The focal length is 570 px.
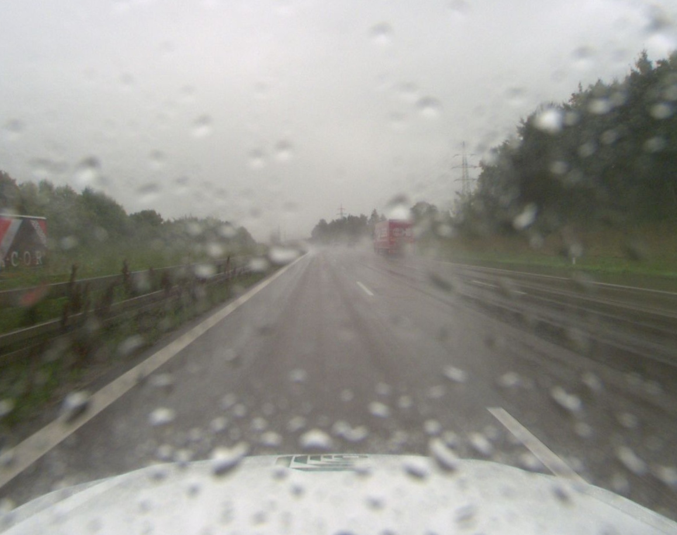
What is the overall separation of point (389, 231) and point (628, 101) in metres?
25.0

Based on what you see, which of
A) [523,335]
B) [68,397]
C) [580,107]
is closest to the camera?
[68,397]

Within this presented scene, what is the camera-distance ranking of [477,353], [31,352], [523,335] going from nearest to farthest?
[31,352], [477,353], [523,335]

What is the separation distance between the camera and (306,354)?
788cm

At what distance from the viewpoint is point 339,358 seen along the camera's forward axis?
7.76 m

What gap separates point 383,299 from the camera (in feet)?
186

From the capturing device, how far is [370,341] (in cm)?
898

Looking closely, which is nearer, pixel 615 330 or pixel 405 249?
pixel 615 330

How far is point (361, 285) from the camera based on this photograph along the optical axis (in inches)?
844

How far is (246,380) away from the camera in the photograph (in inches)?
252

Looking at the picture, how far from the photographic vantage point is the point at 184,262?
15542mm

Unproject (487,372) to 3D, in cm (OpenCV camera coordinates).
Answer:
(171, 120, 677)

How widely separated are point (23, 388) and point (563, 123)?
1766 inches

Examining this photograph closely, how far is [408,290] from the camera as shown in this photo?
56688 millimetres

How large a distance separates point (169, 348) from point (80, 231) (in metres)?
68.2

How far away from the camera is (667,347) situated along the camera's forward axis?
8210 mm

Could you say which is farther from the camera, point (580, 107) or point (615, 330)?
point (580, 107)

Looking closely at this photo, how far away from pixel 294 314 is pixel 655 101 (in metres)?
29.9

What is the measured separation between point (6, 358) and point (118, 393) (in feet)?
3.76

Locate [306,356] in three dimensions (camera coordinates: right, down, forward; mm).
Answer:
(-461, 1182, 7711)

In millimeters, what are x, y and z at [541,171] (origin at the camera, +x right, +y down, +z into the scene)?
(17829, -8541, 51006)

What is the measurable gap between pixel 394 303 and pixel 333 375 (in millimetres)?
50286

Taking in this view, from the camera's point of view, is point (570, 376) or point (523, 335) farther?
point (523, 335)
